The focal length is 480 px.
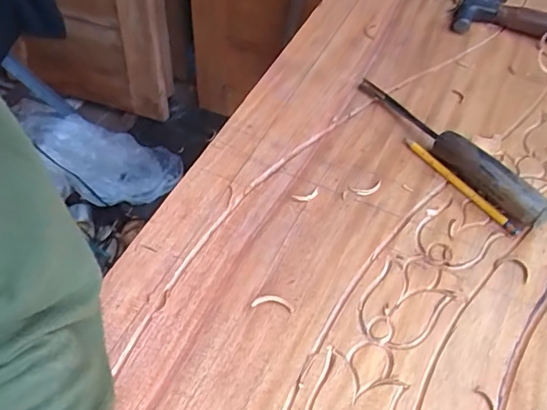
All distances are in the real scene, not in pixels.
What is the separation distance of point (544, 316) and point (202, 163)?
34.1 cm

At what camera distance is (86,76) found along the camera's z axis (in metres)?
1.820

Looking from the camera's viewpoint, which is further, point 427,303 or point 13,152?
point 427,303

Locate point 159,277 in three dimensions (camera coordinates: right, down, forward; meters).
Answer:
(-0.095, 0.061, 0.411)

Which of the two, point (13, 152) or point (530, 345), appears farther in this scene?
point (530, 345)

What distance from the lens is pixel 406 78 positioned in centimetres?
56.0

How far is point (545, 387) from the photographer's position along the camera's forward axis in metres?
0.348

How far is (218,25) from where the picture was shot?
1591 millimetres

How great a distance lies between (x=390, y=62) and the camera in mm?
578

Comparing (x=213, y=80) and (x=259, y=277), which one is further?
(x=213, y=80)

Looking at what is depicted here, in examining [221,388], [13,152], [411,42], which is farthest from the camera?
[411,42]

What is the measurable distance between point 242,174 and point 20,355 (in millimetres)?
252

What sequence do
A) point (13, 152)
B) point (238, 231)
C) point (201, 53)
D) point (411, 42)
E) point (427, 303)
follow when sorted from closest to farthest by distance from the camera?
point (13, 152)
point (427, 303)
point (238, 231)
point (411, 42)
point (201, 53)

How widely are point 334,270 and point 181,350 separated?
141mm

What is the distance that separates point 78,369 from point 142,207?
1349mm

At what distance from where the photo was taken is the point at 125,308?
1.298ft

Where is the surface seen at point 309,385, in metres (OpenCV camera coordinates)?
(0.027, 0.135, 0.354)

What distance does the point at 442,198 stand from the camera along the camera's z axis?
0.461 metres

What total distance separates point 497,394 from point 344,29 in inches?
18.20

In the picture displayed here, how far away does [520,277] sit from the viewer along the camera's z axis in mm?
405

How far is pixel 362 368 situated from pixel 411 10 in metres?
0.478

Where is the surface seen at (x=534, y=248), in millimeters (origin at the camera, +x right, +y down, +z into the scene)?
(237, 40, 422)

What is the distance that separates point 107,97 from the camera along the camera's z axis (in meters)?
1.834
